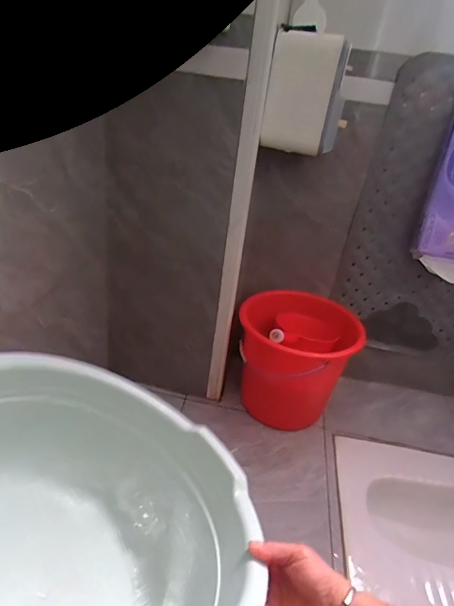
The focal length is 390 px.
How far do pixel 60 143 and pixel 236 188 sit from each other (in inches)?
14.00

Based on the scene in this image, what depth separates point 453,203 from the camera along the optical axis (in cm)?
93.7

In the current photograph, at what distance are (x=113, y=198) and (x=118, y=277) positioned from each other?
0.212 m

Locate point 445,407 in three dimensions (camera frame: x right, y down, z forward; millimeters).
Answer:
(704, 336, 1236)

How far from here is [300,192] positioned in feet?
3.627

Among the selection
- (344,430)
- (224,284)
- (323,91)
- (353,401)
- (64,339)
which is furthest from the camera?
(353,401)

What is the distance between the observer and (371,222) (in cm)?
105.3

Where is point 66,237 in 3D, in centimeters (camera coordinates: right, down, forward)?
(-32.5, -13.2, 78.2)

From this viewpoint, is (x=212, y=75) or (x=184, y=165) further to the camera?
(x=184, y=165)

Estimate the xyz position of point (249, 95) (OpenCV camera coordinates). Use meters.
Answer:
(0.044, -0.405, 0.762)

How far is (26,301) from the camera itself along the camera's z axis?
2.225 feet

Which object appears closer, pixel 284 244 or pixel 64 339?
pixel 64 339

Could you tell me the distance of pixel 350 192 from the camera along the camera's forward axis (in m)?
1.057

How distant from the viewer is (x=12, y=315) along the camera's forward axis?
64.2 centimetres

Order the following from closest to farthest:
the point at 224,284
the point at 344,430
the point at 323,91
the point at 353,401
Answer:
1. the point at 323,91
2. the point at 224,284
3. the point at 344,430
4. the point at 353,401

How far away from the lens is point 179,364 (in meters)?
1.138

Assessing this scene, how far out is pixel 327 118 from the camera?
0.788 m

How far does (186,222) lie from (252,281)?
0.386 metres

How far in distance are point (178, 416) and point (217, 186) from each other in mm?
520

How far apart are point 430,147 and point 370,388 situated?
74.3cm

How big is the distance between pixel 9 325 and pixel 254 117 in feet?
1.969

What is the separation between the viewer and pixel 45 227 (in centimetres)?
70.0

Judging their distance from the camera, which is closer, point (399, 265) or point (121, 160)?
point (121, 160)
